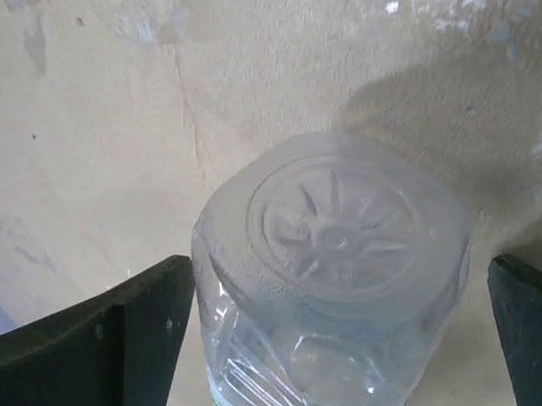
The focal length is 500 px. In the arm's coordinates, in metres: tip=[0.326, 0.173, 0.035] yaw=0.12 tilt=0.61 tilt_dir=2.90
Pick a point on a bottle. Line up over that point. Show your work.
Bottle: pixel (331, 233)
Going straight down, the gripper lands at: (340, 265)
Gap right in the picture ≈ 0.005 m
Gap up in the picture ≈ 0.023 m
Picture right, in the arm's axes = (cos(yaw), sin(yaw)) = (cos(0.12), sin(0.12)) = (0.993, 0.120)
Picture up, in the arm's axes = (-sin(yaw), cos(yaw)) = (-0.120, 0.993)
Move = gap right * picture right + gap up * picture up = 0.005 * (0.993, 0.120) + 0.023 * (-0.120, 0.993) = (0.002, 0.023) m
Target = tip + move = (0.326, 0.173) + (0.002, 0.023) = (0.328, 0.196) m
Length of the move = sqrt(0.002^2 + 0.023^2) = 0.023 m
Already lined up (within 0.02 m)? 0.023 >= 0.02, so no
